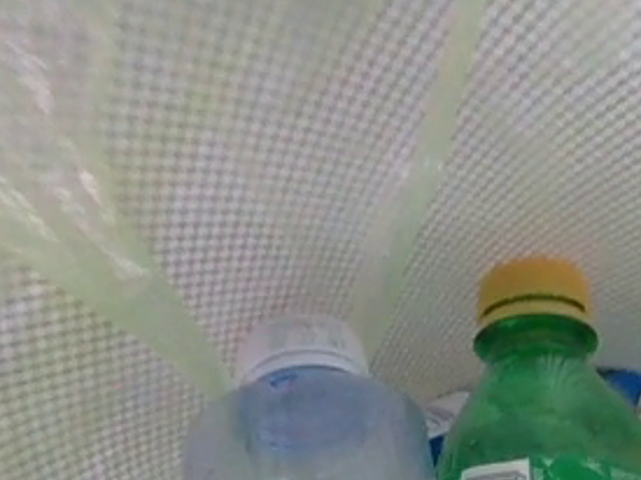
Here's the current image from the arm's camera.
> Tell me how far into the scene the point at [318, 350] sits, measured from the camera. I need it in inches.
7.9 in from the camera.
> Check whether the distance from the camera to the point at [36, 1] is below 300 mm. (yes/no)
Yes.
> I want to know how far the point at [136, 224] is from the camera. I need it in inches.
6.3 in or so.
